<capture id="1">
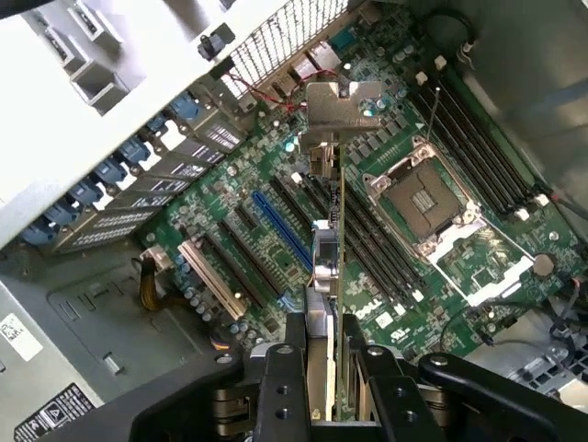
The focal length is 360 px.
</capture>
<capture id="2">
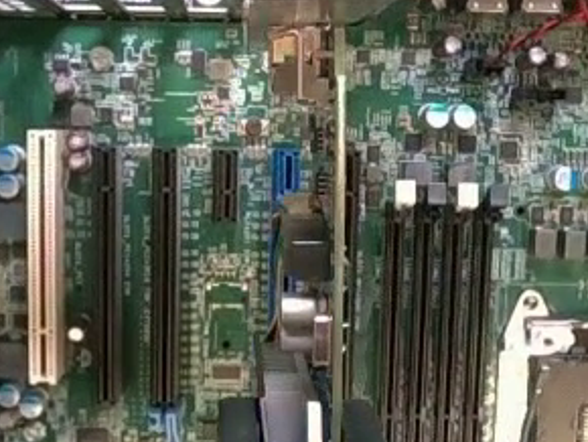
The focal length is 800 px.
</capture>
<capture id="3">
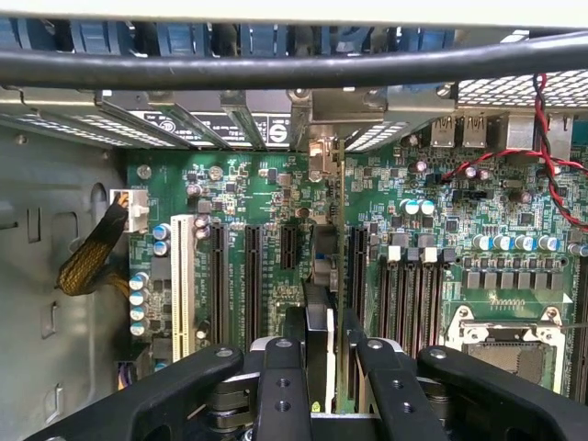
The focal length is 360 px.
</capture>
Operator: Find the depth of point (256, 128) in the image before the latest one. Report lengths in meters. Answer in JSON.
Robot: {"answer_m": 0.273}
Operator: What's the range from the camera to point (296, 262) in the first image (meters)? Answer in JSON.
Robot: {"answer_m": 0.337}
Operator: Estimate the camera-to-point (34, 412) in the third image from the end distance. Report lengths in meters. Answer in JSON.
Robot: {"answer_m": 0.202}
